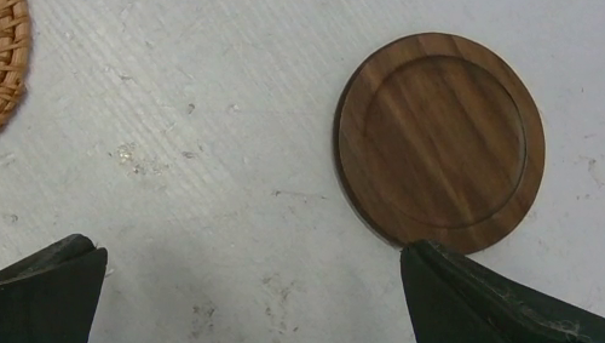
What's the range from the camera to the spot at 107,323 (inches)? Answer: 7.0 in.
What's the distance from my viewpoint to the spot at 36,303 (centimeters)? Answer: 10.4 cm.
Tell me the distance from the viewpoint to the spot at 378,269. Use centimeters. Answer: 20.6 cm.
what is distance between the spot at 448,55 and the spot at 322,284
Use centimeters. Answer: 10.5 cm.
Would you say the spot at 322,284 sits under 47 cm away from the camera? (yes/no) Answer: Yes.
